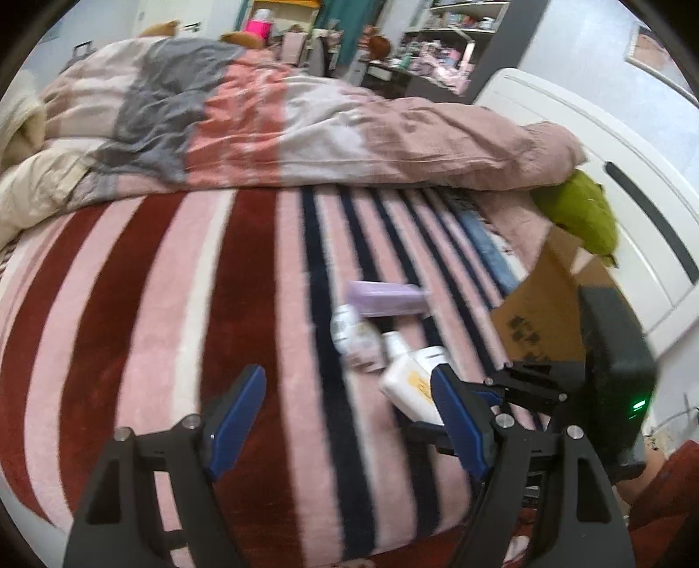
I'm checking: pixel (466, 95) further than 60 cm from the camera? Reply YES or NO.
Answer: YES.
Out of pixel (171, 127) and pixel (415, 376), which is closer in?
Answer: Pixel (415, 376).
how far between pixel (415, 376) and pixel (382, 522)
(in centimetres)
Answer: 13.5 cm.
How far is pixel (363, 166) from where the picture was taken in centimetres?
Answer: 43.7 cm.
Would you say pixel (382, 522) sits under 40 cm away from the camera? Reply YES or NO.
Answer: YES.
